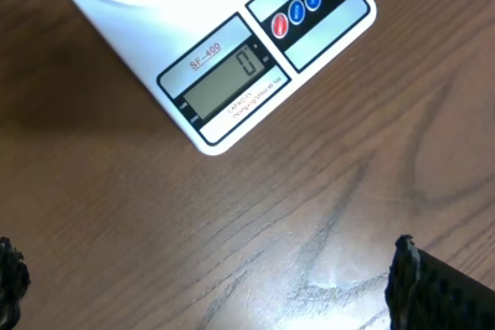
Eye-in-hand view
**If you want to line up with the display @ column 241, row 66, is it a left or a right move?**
right

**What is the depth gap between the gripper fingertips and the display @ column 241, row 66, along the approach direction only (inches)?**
around 6.8 inches

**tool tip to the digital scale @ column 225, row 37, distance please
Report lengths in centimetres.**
around 18.0 centimetres

